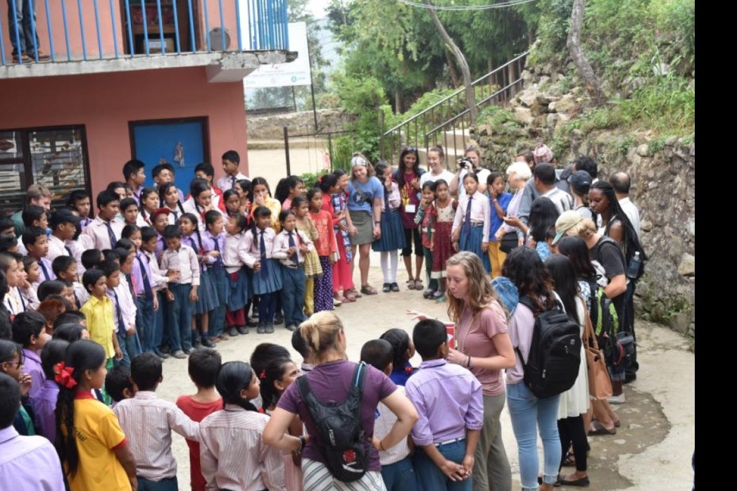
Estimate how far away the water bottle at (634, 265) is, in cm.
721.9
